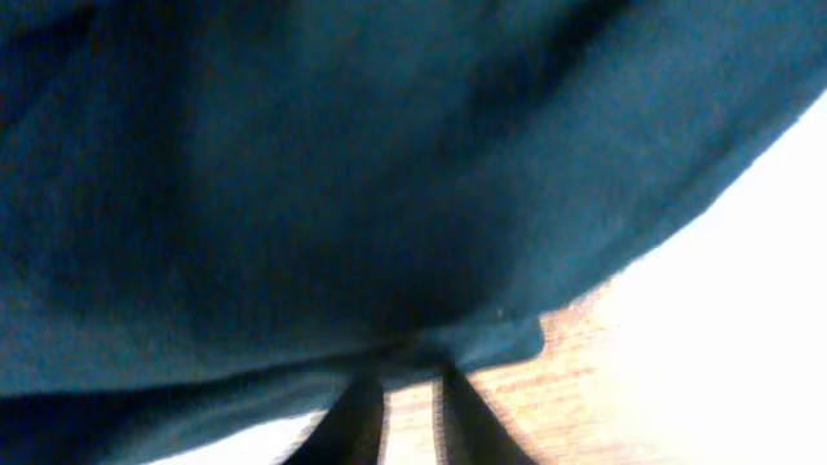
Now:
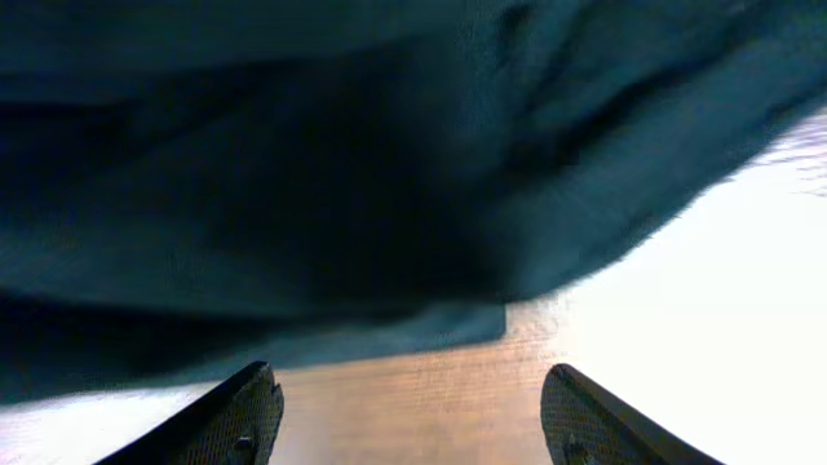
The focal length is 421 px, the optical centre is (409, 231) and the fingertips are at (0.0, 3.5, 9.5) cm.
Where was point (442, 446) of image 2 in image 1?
out of view
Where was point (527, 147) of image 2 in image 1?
[498, 65]
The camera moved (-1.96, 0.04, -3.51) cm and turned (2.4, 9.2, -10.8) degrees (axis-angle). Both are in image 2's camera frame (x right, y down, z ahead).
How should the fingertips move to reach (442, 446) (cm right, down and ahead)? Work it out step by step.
Same point in image 1: out of view, so can't triangulate
Depth by eye: about 15.3 cm
Right of the camera = (x - centre x) * depth / focal length = (442 - 409) * 15.3 / 421 = 1.2 cm
Down from the camera = (y - centre y) * depth / focal length = (446 - 231) * 15.3 / 421 = 7.8 cm
From the fingertips = (right, down, depth) - fingertips = (1.2, 7.8, 15.3) - (0.0, 3.5, 9.5) = (1.2, 4.3, 5.8) cm
Would closing now pinch that exact spot? no
